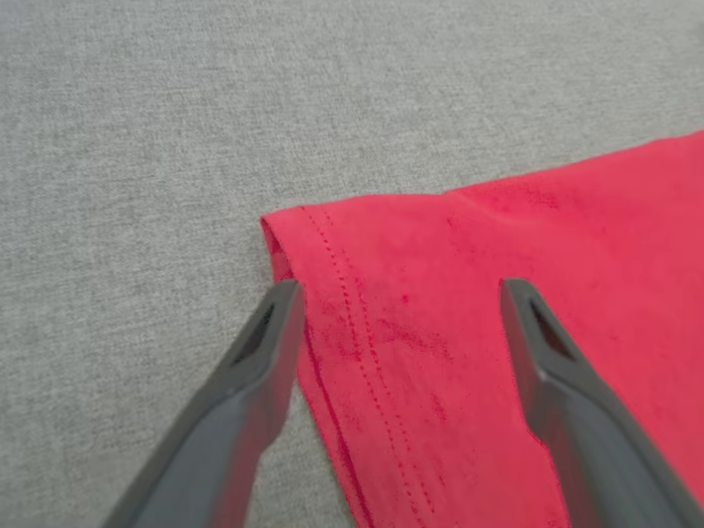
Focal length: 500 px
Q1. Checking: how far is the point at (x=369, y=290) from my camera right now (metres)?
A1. About 0.151 metres from the camera.

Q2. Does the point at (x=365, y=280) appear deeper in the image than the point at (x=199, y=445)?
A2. yes

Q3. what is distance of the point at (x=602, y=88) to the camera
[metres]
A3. I'd estimate 0.228 metres.

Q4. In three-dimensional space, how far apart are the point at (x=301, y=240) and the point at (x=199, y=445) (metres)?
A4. Roughly 0.087 metres in a straight line.

